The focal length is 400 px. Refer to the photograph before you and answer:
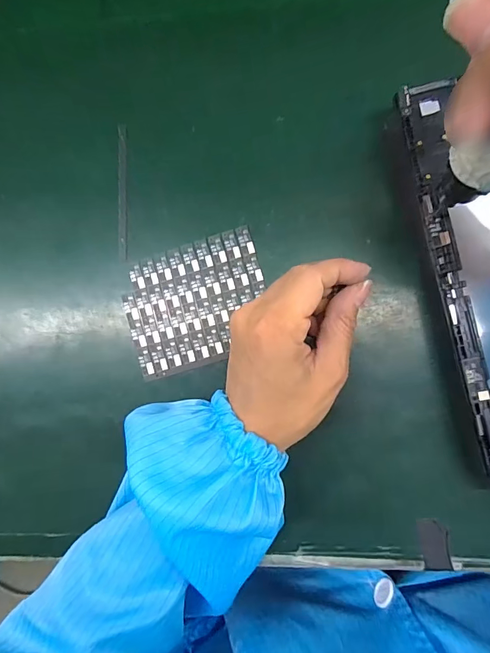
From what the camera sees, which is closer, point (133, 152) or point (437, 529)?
point (437, 529)

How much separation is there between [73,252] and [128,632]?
243 mm

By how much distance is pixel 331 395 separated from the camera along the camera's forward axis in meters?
0.224

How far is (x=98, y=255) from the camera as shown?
0.291 metres

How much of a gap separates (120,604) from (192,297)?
7.36 inches

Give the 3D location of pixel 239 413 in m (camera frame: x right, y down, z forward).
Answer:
(-0.003, 0.049, 0.225)

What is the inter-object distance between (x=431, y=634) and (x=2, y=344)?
1.141 feet

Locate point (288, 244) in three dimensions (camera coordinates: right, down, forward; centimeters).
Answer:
(3.0, -5.7, 27.7)

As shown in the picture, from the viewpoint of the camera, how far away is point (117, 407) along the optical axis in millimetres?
285

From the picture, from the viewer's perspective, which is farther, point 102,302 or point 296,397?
point 102,302

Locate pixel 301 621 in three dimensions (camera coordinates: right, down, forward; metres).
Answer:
(0.039, 0.201, 0.271)

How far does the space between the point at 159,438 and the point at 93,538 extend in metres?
0.077

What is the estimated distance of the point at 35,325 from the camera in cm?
29.2

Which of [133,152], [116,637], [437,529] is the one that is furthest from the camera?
[133,152]

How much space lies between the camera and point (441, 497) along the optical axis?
259 millimetres

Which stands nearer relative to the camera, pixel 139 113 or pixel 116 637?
pixel 116 637

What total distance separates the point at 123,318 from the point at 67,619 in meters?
0.178

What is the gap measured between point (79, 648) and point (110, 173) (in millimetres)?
293

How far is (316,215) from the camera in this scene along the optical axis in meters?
0.278

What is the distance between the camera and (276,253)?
0.276 m

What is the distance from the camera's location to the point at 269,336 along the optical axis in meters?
0.198

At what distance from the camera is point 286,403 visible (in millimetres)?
213

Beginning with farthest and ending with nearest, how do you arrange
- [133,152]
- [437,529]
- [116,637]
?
[133,152]
[437,529]
[116,637]
